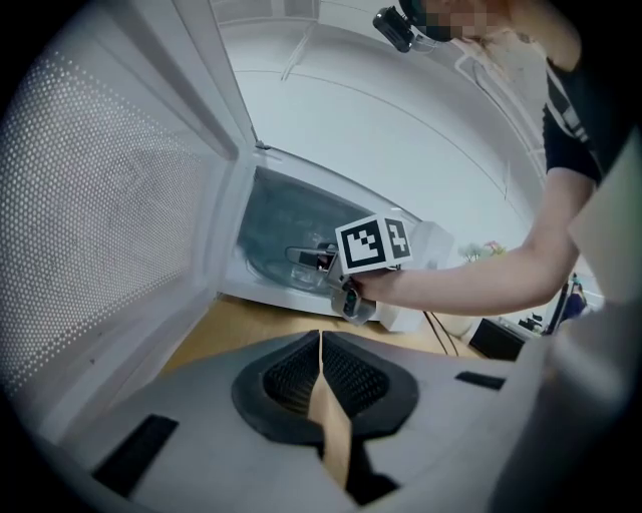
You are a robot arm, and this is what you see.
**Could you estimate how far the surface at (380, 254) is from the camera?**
0.169 meters

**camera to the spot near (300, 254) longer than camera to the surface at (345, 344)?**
Yes

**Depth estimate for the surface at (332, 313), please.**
0.281 meters

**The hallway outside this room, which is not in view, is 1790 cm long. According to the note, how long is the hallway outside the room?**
The hallway outside the room is 1790 cm long.

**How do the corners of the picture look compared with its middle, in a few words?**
Much darker, nearly black

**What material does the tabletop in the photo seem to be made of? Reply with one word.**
Wood

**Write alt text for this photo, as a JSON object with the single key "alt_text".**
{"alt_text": "Fisheye view of a person reaching out beside a white appliance, with a cube of black-and-white square markers near their hand"}

